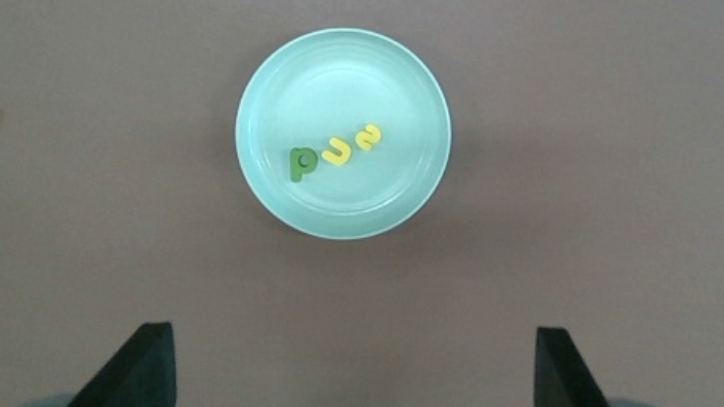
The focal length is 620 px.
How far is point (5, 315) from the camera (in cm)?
59.6
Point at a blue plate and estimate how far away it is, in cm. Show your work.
Pixel: (342, 121)
Opposite edges: (236, 133), (450, 133)
Size in pixels = 450 − 236 = 214 px
Physical size ≈ 19.8 cm
Distance from the camera = focal length × physical size / size in pixels = 620 × 19.8 / 214 = 57.4 cm
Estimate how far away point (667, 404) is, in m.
0.65
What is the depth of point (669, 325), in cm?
64.0
